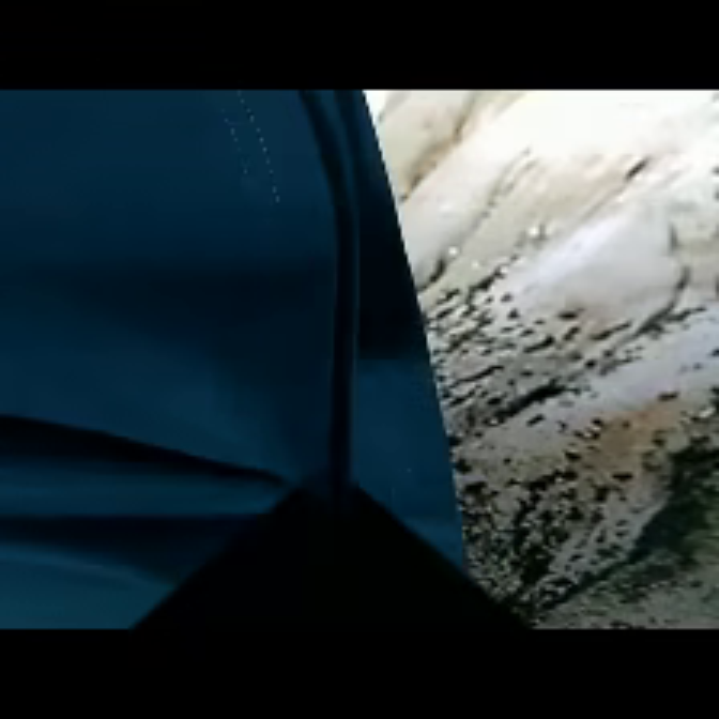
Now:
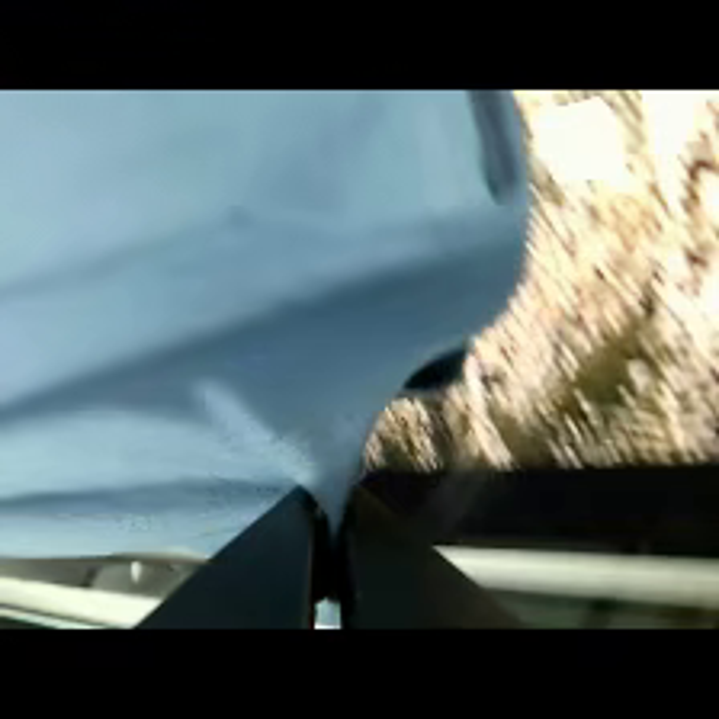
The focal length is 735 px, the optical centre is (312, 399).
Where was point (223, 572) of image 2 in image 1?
on the gripper
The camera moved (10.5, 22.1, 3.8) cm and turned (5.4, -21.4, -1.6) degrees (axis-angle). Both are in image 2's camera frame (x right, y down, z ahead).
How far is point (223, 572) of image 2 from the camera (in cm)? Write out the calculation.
In image 1: it moves with the camera, so can't triangulate
Estimated depth ≈ 13.7 cm
